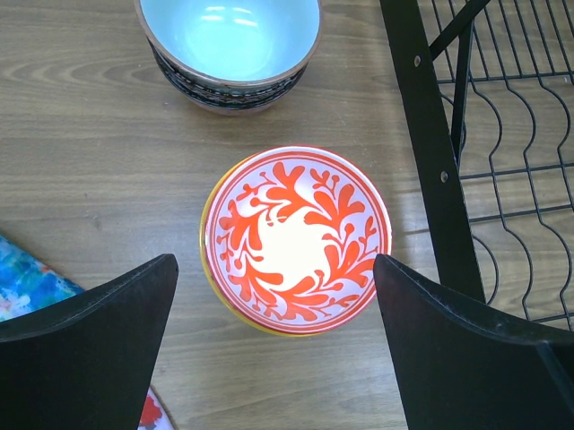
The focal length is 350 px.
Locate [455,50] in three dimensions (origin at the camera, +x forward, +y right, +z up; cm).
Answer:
(34.7, 16.6, 16.9)

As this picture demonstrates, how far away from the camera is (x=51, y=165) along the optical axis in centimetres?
27.9

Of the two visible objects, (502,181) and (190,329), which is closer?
(190,329)

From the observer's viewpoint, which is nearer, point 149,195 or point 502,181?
point 149,195

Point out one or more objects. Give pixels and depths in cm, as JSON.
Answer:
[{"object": "red-patterned bowl", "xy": [296, 236], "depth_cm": 25.7}]

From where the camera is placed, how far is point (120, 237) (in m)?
0.277

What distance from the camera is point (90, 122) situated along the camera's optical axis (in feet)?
0.949

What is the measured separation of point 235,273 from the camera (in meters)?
0.225

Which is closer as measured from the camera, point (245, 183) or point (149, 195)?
point (245, 183)

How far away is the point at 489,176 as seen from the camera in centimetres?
32.8

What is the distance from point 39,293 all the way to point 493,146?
1.314 ft

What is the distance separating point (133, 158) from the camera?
28.9 centimetres

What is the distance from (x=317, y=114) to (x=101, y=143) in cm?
18.5

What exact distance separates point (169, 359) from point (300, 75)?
0.232 m

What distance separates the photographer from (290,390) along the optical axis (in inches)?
10.74

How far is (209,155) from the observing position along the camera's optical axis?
29.7cm

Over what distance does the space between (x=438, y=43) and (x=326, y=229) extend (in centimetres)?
16.3

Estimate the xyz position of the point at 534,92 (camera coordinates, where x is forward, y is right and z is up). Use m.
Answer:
(0.352, 0.249, 0.128)
